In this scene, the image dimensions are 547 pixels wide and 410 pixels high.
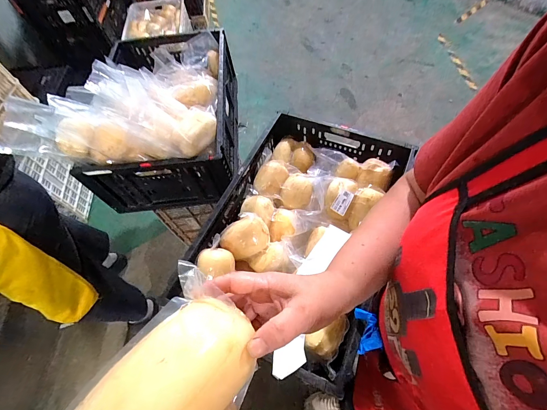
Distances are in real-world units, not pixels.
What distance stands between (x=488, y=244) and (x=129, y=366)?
0.921ft

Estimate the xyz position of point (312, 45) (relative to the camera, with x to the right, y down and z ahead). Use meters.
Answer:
(0.311, -1.242, 2.201)

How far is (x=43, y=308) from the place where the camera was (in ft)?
2.718

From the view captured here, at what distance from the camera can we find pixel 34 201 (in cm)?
80.6

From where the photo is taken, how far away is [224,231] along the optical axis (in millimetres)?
661

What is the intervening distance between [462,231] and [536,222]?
0.050 meters

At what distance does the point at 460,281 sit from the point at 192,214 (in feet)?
3.528

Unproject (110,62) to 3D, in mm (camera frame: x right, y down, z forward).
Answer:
(-527, -460, 947)

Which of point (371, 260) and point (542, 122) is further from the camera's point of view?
point (371, 260)

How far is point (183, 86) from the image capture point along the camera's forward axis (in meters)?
0.872

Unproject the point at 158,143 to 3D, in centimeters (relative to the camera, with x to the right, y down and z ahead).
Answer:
(-27.4, -14.8, 69.0)

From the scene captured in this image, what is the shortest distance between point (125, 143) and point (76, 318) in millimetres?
629

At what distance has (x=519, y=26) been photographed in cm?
193.2

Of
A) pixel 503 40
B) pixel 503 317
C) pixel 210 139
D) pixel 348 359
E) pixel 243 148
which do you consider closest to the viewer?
pixel 503 317

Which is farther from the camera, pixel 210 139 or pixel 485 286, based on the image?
pixel 210 139

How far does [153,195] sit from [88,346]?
0.907 m

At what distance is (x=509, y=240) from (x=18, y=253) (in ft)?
3.180

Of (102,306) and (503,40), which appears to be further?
(503,40)

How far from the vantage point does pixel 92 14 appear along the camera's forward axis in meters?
1.735

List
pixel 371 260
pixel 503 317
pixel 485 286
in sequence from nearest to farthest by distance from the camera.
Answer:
pixel 503 317
pixel 485 286
pixel 371 260

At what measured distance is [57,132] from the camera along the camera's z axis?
0.642m

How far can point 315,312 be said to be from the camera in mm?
244

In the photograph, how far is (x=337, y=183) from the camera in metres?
0.702
